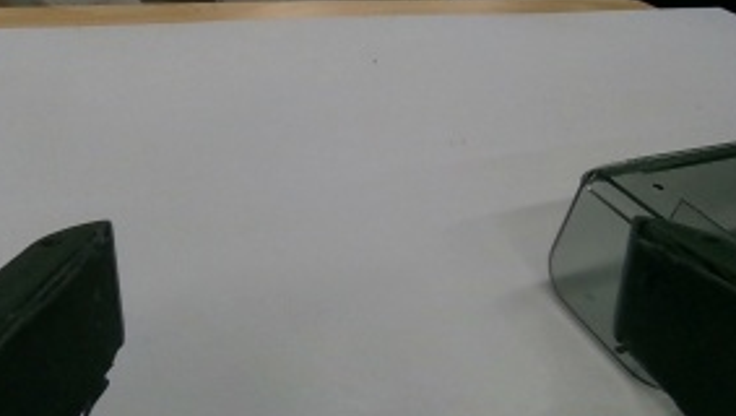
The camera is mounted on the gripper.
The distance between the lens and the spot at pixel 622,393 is 18.4 centimetres.
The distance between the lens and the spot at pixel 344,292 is 19.6 centimetres.
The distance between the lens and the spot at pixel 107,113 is 26.0 centimetres.
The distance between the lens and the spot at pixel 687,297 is 7.9 centimetres.
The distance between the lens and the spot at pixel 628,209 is 18.2 centimetres.
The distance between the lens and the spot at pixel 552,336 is 19.7 centimetres.
